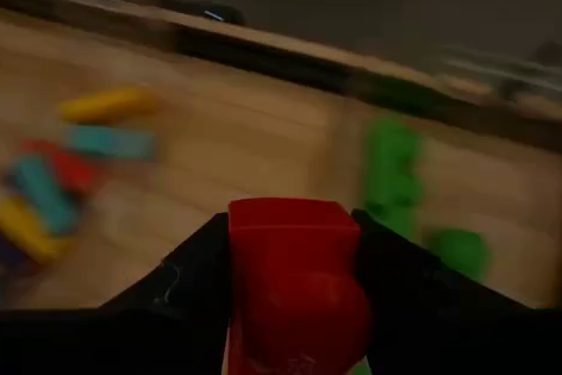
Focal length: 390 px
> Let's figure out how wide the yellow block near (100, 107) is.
2.5 centimetres
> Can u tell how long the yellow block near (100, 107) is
8.2 centimetres
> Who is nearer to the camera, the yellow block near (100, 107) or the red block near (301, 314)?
The red block
